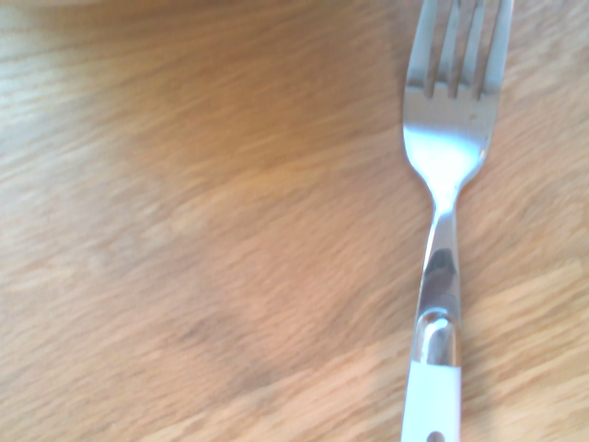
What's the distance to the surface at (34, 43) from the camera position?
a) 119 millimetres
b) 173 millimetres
b) 173 millimetres
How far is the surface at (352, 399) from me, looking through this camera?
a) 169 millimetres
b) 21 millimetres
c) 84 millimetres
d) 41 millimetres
a) 169 millimetres
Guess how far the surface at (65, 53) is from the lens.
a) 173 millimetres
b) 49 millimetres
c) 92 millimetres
a) 173 millimetres
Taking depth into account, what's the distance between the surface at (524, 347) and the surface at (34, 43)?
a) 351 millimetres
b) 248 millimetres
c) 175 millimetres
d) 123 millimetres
c) 175 millimetres
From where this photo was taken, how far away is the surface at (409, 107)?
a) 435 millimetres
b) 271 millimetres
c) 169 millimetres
c) 169 millimetres
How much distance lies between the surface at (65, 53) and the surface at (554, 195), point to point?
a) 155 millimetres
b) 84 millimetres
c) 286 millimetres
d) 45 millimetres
a) 155 millimetres
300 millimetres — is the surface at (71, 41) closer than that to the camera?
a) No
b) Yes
b) Yes
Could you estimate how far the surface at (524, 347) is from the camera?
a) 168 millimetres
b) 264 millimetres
a) 168 millimetres
